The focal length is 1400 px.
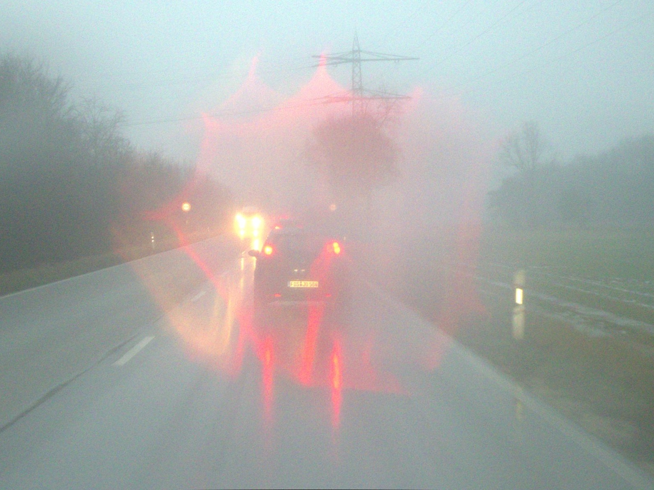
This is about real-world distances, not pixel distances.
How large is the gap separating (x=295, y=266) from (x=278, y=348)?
53.6 inches

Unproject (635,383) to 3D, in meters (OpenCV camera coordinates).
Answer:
(2.84, 1.27, 12.94)

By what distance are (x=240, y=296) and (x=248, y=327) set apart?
0.51 metres

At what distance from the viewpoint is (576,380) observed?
534 inches

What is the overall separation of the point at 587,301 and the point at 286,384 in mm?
6764

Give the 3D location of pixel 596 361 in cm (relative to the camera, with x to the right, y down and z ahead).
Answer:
(281, 121, 1470)

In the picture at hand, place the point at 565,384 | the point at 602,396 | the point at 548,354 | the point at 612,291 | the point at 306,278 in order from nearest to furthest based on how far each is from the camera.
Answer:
the point at 602,396 < the point at 565,384 < the point at 548,354 < the point at 612,291 < the point at 306,278

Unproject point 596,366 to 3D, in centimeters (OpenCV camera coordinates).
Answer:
(270, 121, 1409)

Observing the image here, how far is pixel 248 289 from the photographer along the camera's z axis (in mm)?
22584

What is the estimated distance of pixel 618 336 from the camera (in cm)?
1587

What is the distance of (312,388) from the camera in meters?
22.7

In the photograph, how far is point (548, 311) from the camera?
17.4m

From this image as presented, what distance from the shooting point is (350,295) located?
22.7 meters

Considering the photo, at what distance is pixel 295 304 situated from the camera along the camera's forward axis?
2263cm

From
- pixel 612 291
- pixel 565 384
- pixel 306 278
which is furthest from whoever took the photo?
pixel 306 278

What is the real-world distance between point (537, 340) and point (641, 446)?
7.58 meters

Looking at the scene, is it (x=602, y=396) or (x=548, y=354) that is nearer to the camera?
(x=602, y=396)

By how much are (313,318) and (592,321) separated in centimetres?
631

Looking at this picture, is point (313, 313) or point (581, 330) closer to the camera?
point (581, 330)

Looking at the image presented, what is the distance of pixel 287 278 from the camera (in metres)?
22.6

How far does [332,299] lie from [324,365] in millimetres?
1074

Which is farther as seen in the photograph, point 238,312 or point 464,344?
point 238,312

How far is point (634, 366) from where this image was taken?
46.1 feet
